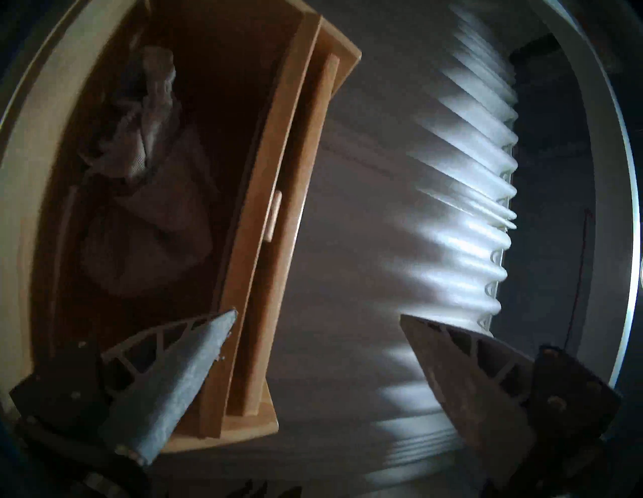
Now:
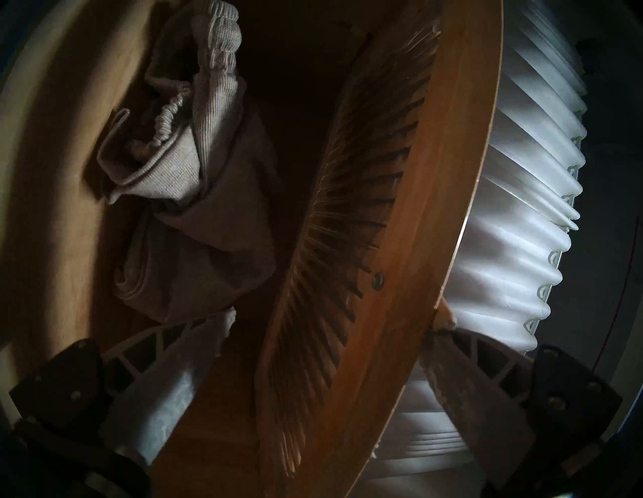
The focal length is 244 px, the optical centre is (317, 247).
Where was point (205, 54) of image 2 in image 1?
[151, 83]
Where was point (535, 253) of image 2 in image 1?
[476, 254]
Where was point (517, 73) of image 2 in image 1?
[443, 94]
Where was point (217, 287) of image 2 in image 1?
[161, 263]
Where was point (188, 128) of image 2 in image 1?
[138, 131]
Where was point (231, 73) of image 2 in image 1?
[168, 96]
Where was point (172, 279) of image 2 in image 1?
[123, 255]
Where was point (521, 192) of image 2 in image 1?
[455, 199]
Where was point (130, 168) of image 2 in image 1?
[97, 156]
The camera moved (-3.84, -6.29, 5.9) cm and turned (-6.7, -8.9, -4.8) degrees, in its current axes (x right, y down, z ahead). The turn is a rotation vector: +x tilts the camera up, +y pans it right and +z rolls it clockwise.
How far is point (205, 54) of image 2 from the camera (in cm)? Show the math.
Match in image 1: (151, 83)
Lens distortion: too large to triangulate
Depth ≈ 12.3 cm
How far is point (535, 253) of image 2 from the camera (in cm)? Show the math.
Match in image 1: (476, 254)
Lens distortion: too large to triangulate
Depth ≈ 126.4 cm
